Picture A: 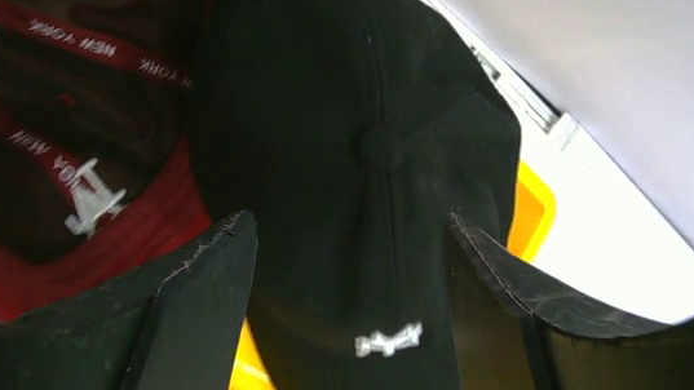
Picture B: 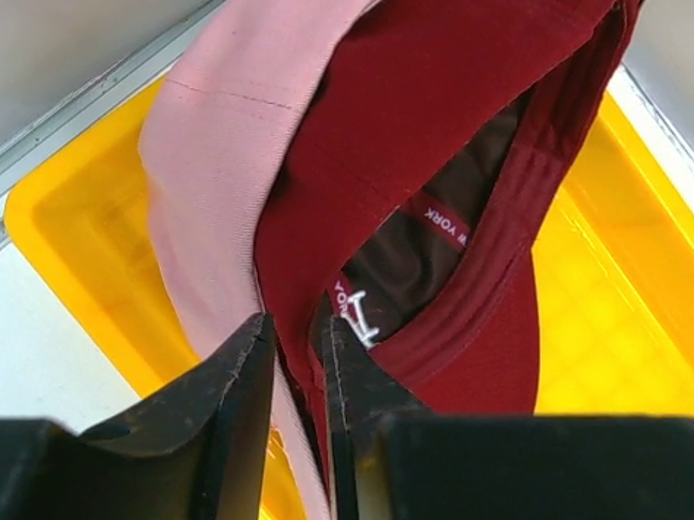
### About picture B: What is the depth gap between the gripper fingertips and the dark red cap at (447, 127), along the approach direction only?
3.3 cm

